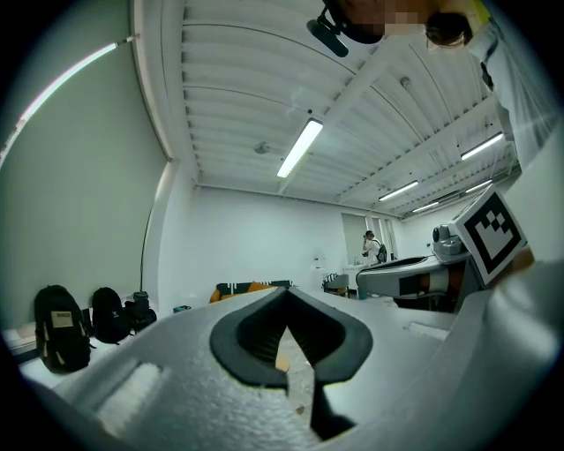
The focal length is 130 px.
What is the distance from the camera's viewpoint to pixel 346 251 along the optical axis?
12.350 ft

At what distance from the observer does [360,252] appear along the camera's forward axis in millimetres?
3989

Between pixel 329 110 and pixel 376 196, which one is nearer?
pixel 329 110

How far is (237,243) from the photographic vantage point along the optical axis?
2776 millimetres

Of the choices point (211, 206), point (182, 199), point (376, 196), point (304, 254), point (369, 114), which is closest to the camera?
point (369, 114)

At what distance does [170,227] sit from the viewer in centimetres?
168.7

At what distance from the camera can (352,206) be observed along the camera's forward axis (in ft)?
13.769

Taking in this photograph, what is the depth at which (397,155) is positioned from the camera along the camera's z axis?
2.009 meters

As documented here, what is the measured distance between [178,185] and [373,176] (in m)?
4.013

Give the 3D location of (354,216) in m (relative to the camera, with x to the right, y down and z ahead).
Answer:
(2.541, -0.307, 4.346)

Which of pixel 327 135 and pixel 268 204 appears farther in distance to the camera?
pixel 268 204

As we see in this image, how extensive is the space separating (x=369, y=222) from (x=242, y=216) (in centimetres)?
456.8

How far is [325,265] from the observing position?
326.7 cm

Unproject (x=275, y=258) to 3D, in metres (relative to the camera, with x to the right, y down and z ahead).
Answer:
(-0.141, 0.743, 2.983)

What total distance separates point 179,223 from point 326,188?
11.362 feet

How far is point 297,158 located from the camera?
6.050ft

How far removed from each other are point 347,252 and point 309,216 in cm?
164.4

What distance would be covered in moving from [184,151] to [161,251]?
1.505 meters

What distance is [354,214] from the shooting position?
170.77 inches

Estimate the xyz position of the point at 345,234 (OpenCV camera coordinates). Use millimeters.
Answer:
(1985, 280, 3936)

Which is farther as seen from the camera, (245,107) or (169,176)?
(169,176)

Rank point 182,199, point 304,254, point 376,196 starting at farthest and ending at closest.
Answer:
point 376,196 > point 304,254 > point 182,199

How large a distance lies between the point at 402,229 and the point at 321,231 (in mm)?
5001
